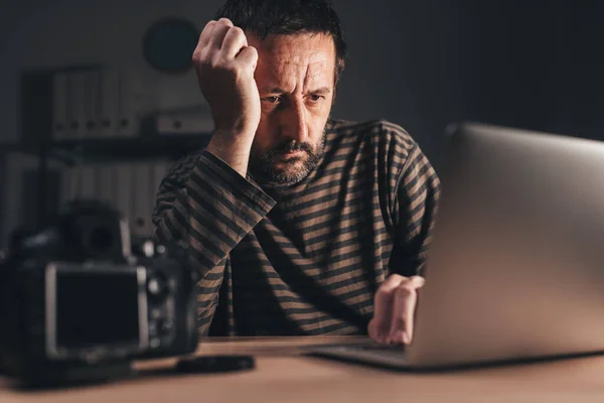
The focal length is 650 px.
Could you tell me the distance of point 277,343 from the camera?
0.88m

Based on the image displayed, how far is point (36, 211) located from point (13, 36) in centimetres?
73

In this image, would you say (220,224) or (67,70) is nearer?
(220,224)

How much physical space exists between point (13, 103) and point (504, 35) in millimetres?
1861

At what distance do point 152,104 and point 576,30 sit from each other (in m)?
1.55

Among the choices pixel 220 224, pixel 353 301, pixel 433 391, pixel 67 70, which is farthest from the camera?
pixel 67 70

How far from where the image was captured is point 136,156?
7.56ft

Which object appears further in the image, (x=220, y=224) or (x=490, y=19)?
(x=490, y=19)

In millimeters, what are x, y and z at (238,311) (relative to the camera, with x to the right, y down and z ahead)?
(-132, 228, 1345)

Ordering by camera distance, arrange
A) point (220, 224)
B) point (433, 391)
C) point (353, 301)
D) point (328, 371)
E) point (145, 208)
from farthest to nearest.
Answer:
point (145, 208) → point (353, 301) → point (220, 224) → point (328, 371) → point (433, 391)

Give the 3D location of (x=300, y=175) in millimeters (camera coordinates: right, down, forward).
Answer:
(-3, -53, 1348)

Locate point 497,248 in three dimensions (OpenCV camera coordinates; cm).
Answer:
(17, 4, 58)

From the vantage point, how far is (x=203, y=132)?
214 centimetres

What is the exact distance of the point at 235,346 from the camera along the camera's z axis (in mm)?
860

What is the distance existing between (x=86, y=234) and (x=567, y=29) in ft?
7.45

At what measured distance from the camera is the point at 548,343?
2.22ft

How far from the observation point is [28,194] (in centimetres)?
234

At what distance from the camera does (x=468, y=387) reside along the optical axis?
54 cm

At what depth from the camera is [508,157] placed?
0.57 m

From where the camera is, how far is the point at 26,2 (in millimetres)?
2557

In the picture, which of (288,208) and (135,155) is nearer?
(288,208)

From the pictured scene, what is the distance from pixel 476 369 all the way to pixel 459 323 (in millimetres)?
65

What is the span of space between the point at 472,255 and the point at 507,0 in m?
2.13
